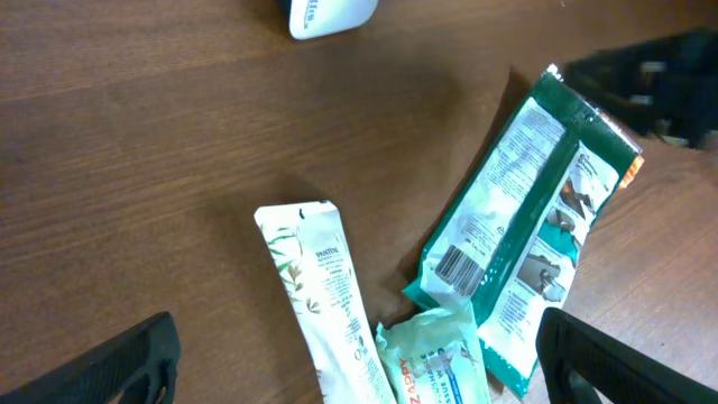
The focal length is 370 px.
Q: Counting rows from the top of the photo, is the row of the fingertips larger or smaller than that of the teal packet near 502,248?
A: larger
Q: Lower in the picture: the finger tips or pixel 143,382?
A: pixel 143,382
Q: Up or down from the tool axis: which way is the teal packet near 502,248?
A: down
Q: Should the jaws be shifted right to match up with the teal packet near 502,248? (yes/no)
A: yes
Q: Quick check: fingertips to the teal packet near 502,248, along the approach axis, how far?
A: 19.5 cm
